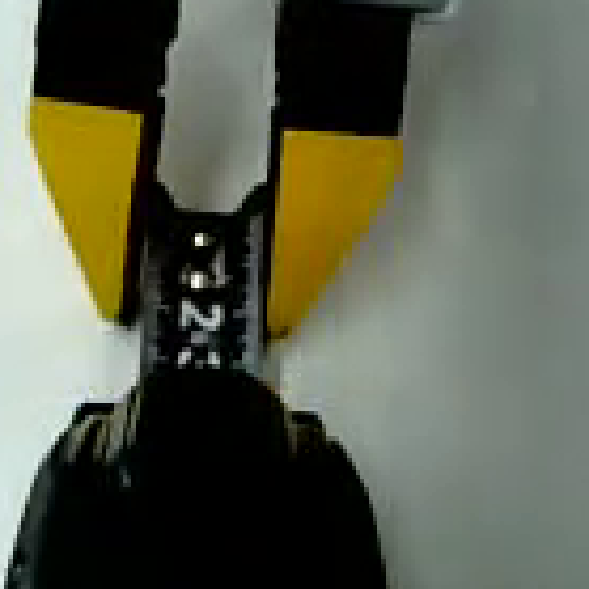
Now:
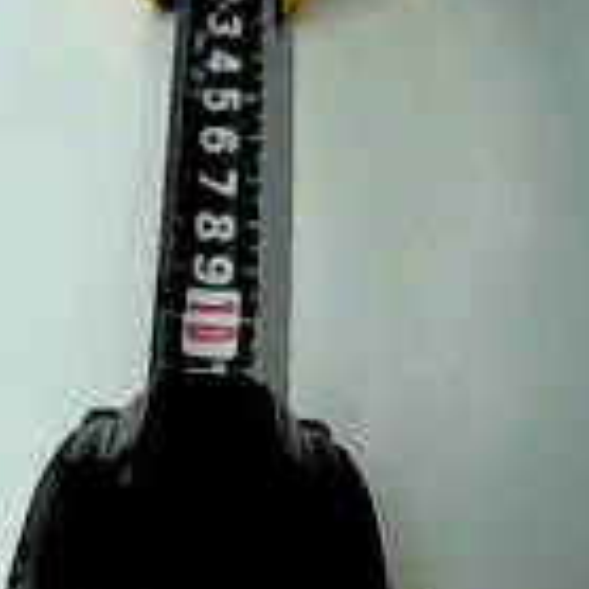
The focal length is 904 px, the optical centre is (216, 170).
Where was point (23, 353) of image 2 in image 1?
[23, 349]
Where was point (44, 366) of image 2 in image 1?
[44, 363]
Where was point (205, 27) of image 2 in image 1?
moved
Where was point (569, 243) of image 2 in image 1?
[568, 247]
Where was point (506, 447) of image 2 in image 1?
[505, 448]
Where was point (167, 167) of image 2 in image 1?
moved
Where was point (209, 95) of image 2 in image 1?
moved
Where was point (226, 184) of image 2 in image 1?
moved
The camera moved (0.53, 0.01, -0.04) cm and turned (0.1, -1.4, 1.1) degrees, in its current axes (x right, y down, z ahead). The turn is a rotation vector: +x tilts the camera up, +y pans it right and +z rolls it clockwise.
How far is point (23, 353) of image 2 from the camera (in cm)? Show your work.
Match in image 1: (23, 349)
Lens distortion: too large to triangulate
Depth by eye ≈ 17.9 cm
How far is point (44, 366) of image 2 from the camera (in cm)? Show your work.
Match in image 1: (44, 363)
Lens distortion: small
Corrected for the turn = (44, 363) rotated by (-0.1, 1.4, -1.1) degrees = (70, 367)
Shift in x = 70 − 44 = 26 px
Pixels from centre = 70 − 216 = -146 px
Depth = (focal length × move right − pixels from centre × move ahead) / shift = (904 × 0.53 − (-146) × (-0.04)) / 26 = (479.12 − 5.84) / 26 = 473.28 / 26 = 18.2 cm
